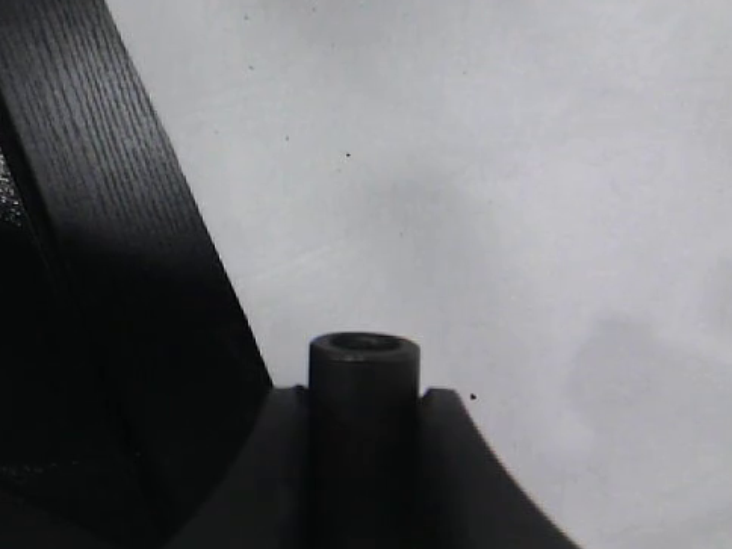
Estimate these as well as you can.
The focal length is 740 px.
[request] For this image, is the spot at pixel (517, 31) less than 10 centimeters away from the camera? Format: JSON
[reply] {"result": false}
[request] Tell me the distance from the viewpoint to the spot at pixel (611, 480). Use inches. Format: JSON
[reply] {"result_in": 11.3}
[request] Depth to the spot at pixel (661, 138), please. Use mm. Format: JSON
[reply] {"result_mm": 267}
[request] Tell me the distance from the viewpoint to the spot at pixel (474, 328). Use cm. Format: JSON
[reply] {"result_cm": 28.4}
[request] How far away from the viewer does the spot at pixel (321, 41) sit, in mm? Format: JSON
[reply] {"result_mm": 273}
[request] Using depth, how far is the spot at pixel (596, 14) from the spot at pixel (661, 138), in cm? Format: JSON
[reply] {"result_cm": 5.1}
